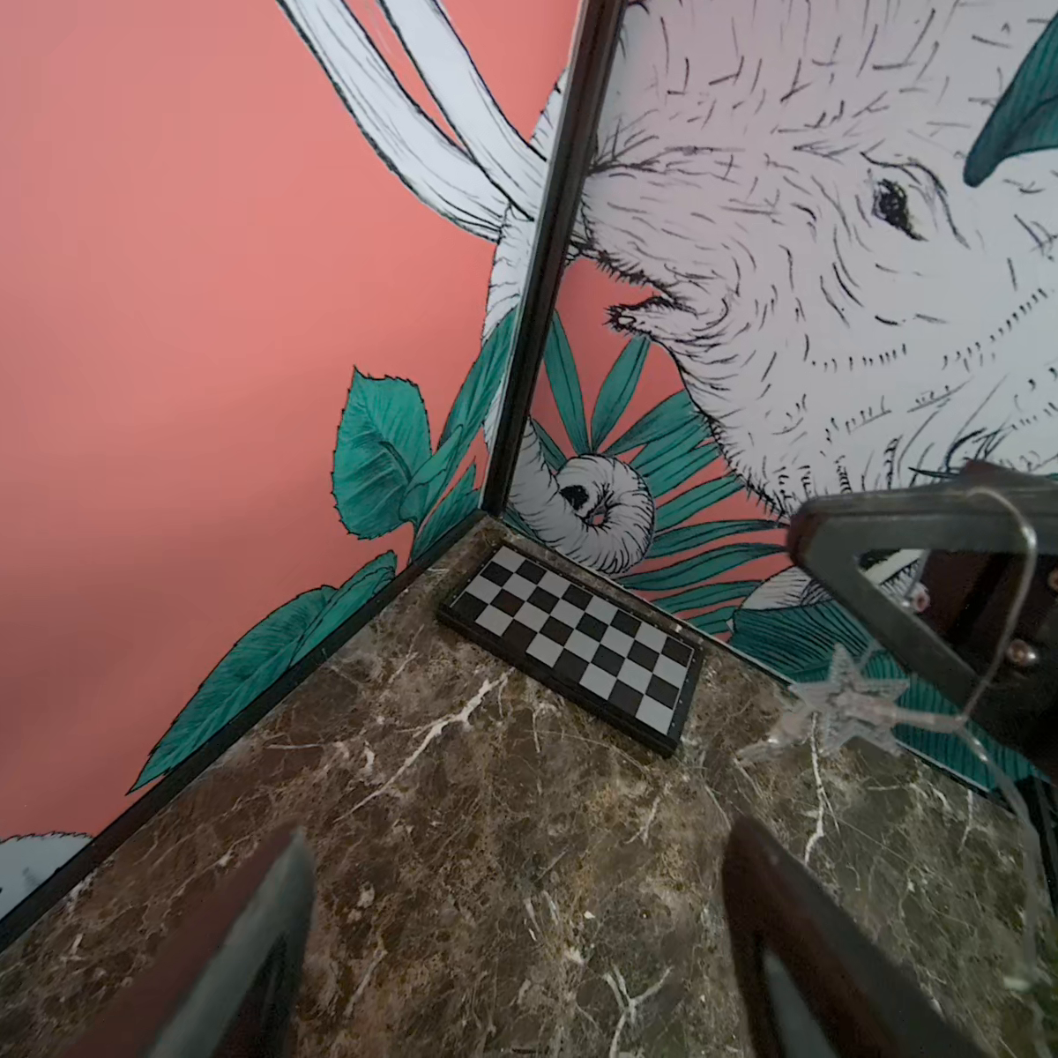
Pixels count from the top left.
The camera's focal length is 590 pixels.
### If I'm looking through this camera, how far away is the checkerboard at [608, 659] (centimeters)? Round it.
65 centimeters

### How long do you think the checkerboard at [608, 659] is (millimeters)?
271 millimeters

